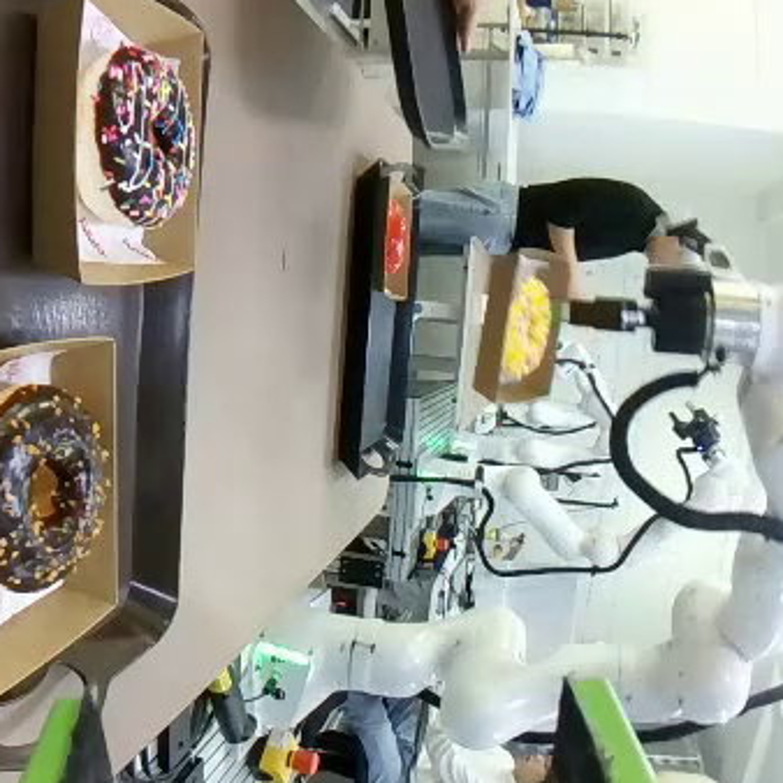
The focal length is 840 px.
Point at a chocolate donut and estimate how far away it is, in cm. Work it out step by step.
Location: (19, 531)
Edges: (7, 587), (45, 384)
Apparent size = √((45 − 7)² + (587 − 384)²) = 207 px
True size ≈ 8.9 cm
Depth = focal length × true size ÷ apparent size = 840 × 8.9 ÷ 207 = 36.1 cm
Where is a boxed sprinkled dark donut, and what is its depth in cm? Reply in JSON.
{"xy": [119, 91], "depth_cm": 36.9}
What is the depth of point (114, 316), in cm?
46.1
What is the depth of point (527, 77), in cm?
342.3
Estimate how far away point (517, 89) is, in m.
3.440
